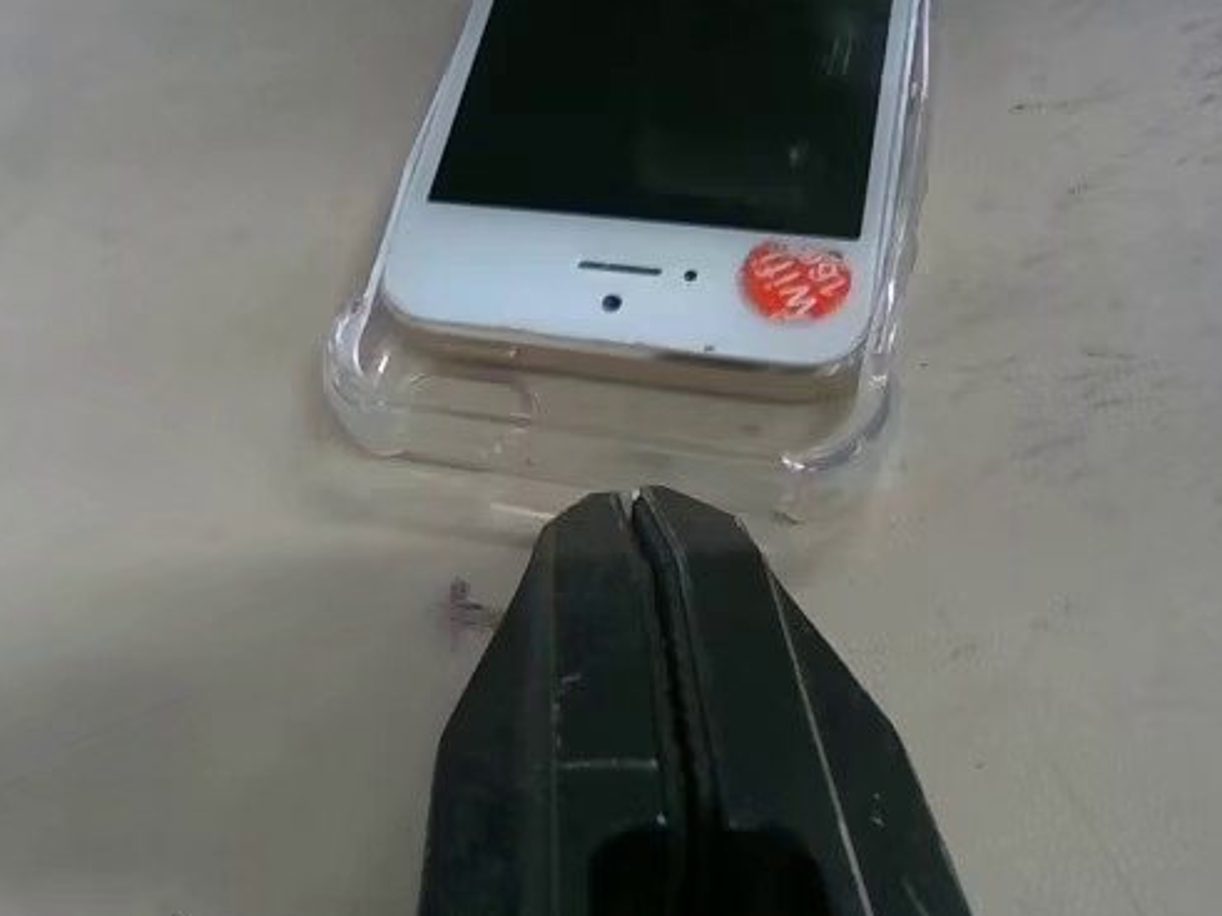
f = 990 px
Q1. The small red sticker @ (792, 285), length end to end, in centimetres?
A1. 1.1 cm

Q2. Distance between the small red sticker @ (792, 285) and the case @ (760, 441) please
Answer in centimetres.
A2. 1.8 cm

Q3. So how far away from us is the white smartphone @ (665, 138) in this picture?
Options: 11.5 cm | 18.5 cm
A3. 11.5 cm

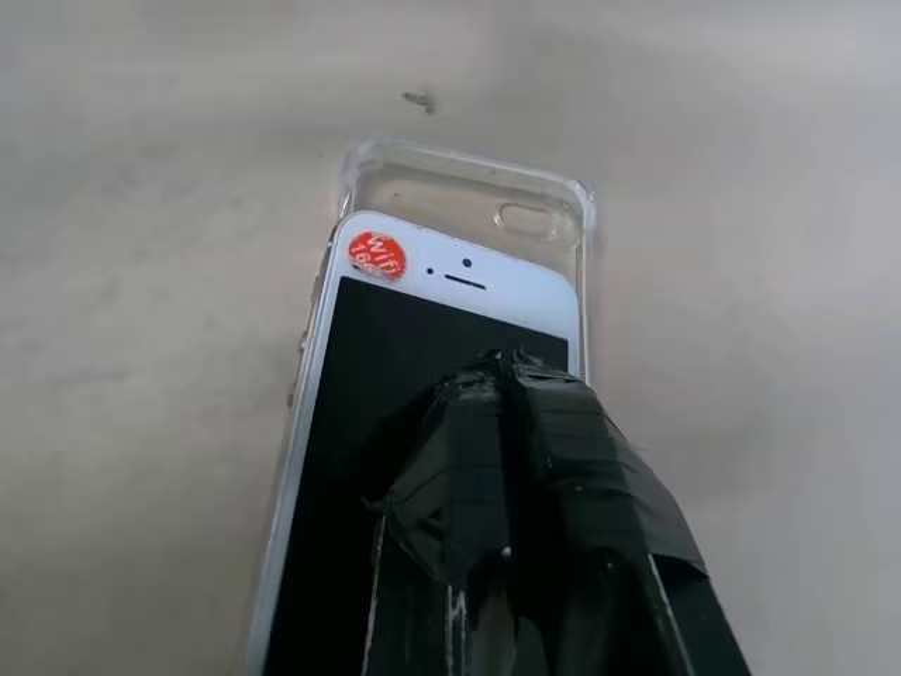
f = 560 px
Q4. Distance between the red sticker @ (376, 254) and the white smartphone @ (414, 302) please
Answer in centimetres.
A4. 1.2 cm

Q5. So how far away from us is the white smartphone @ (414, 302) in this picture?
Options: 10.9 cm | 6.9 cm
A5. 10.9 cm

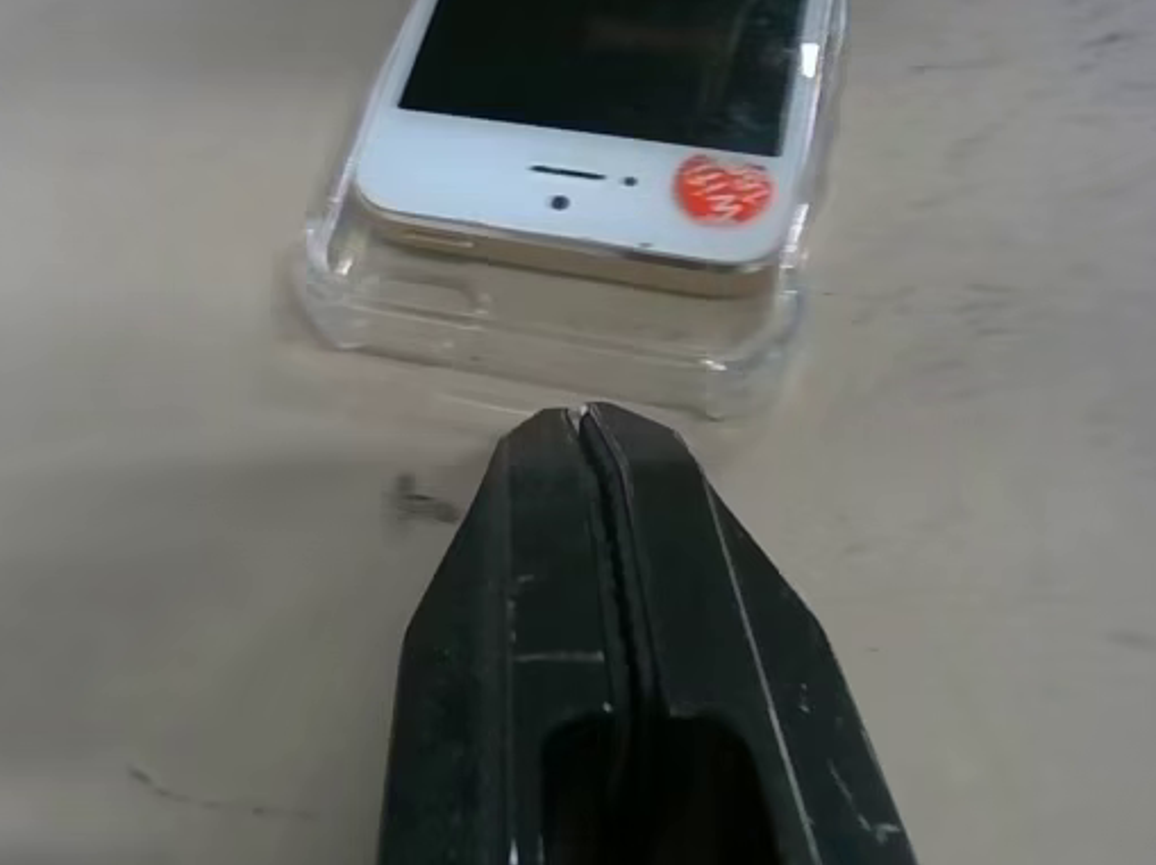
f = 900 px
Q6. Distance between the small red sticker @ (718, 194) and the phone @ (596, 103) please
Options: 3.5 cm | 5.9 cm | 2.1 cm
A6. 2.1 cm

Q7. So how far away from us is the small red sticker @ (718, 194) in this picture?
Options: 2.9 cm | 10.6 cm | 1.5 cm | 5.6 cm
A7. 10.6 cm

